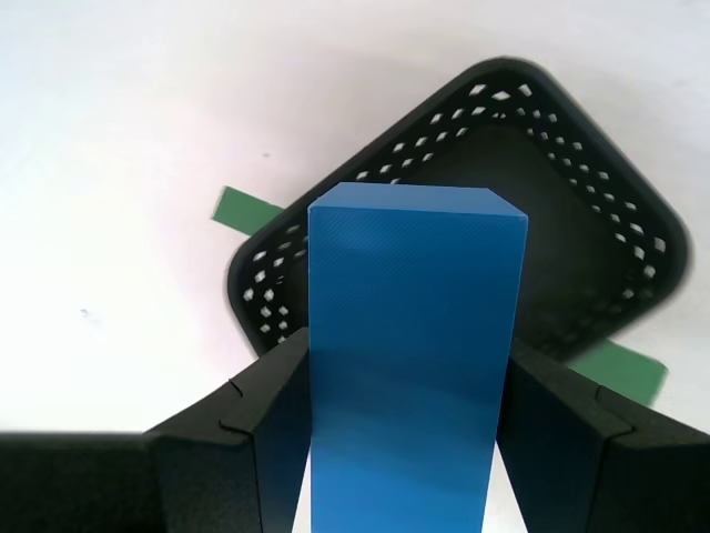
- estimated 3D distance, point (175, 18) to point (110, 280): 197 mm
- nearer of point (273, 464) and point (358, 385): point (273, 464)
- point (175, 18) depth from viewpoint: 311 mm
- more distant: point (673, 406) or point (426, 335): point (673, 406)
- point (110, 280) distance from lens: 305 mm
